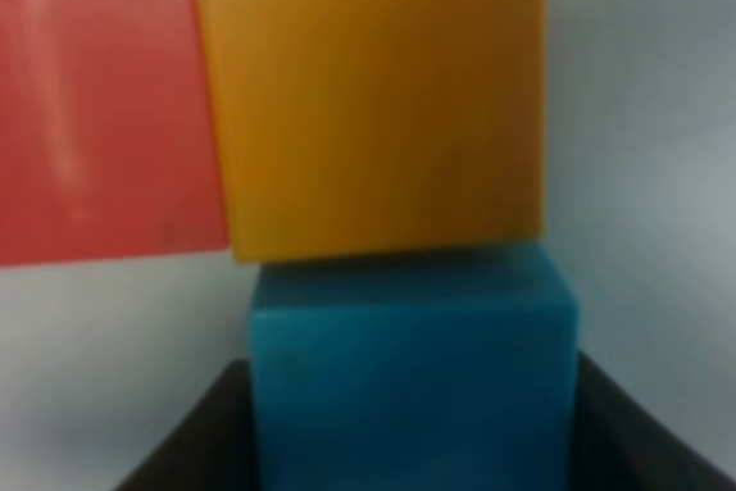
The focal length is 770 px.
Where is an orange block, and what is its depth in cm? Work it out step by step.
Position in the image: (373, 46)
Endpoints: (211, 96), (542, 78)
Size in pixels = √((542 − 211)² + (96 − 78)²) = 331 px
Physical size ≈ 3.9 cm
Depth = focal length × physical size ÷ size in pixels = 770 × 3.9 ÷ 331 = 9.1 cm
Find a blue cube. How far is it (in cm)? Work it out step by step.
Position in the image: (416, 376)
Endpoints: (253, 373), (575, 373)
Size in pixels = 575 − 253 = 322 px
Physical size ≈ 4.0 cm
Depth = focal length × physical size ÷ size in pixels = 770 × 4.0 ÷ 322 = 9.6 cm
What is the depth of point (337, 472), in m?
0.100
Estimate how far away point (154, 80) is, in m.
0.092
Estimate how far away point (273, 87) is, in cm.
9.1
